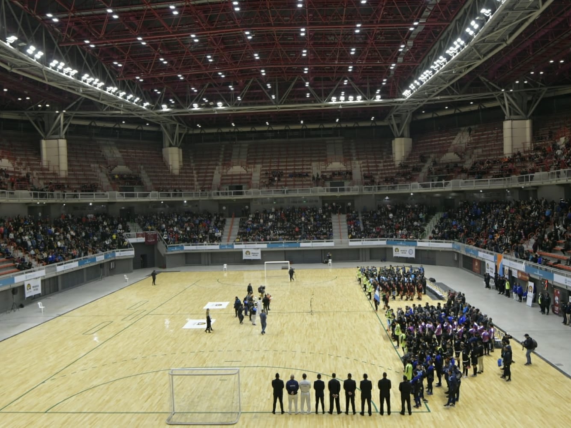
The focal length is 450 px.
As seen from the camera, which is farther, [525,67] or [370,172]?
[370,172]

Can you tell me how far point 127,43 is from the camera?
30219mm

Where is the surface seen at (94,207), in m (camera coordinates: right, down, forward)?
(-20.81, -0.71, 48.88)

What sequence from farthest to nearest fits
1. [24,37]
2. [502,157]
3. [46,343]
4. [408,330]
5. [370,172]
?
[370,172], [502,157], [24,37], [46,343], [408,330]

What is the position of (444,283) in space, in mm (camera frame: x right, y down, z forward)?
(11653, 5089, 32760)

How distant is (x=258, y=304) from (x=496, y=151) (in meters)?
32.6

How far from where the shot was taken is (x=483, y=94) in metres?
42.9

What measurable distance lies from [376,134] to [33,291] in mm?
44911

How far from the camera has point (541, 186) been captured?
1442 inches

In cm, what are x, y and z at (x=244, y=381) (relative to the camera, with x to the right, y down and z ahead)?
(-149, 605, 1616)

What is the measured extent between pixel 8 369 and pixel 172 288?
1710cm

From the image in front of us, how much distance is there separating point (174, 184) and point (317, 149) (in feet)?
62.4

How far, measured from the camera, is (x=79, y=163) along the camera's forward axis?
5051 centimetres

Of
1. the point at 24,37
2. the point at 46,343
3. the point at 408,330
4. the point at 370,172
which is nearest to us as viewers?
the point at 408,330

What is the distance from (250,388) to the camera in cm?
1554

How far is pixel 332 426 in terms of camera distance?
1269 centimetres

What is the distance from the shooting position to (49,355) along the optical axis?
1985 centimetres

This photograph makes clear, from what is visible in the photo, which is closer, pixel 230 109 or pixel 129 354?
pixel 129 354

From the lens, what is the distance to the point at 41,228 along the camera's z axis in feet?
125

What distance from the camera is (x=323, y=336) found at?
21352 millimetres

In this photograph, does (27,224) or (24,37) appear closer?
(24,37)

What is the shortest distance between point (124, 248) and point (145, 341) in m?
23.6

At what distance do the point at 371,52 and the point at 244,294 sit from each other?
20.7 meters
